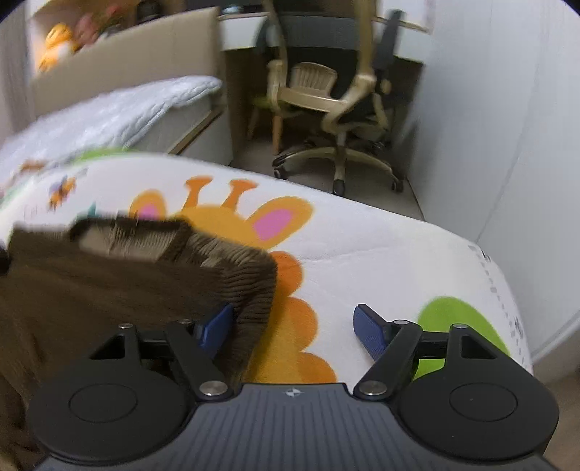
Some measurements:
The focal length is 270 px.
The surface at <342, 59> nearer to the lens than the surface at <323, 239>?
A) No
B) Yes
A)
What depth does the camera see the surface at <502, 250> at?
A) 0.523 m
B) 0.117 m
C) 0.248 m
D) 1.104 m
A)
Could you tell me how far apart the surface at <262, 195> and the surface at <342, 59> really are?
A) 0.854 m
B) 0.371 m
C) 0.245 m
D) 0.563 m
A)
Tell me how far it is between the surface at <254, 77> and the surface at <413, 66>.
A) 0.816 m
B) 1.582 m
A)
How far from the camera would you say the surface at <254, 77> is?
A) 1.235 m
B) 1.933 m
C) 0.789 m
A)
please estimate depth for the surface at <508, 372>
A) 0.033 m
B) 0.051 m
B)
Need depth of the surface at <262, 195> from the camera.
A) 0.115 m
B) 0.235 m
C) 0.056 m
B)
